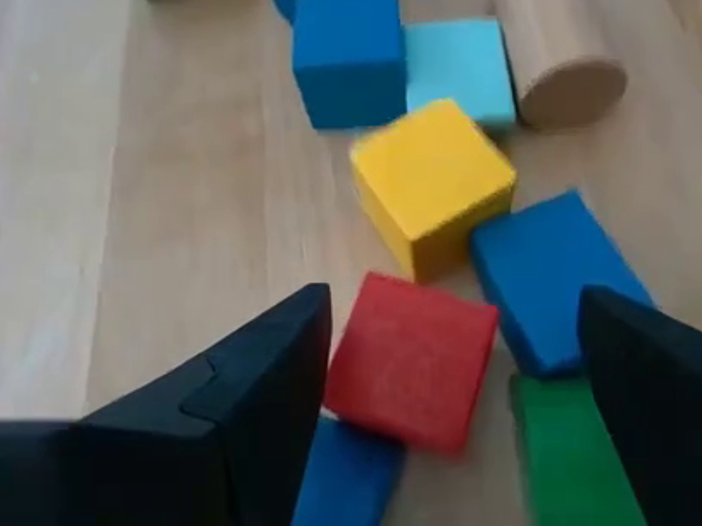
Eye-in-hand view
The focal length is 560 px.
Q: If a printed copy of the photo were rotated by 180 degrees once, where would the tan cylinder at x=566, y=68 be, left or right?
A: Left.
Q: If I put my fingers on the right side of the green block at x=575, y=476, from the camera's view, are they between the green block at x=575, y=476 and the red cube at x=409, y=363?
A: No.
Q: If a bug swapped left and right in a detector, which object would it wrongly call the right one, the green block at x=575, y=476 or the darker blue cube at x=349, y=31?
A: The darker blue cube.
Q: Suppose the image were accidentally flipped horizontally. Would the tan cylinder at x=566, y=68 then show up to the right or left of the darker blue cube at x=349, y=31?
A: Left.
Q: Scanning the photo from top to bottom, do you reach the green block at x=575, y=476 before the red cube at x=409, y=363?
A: No.
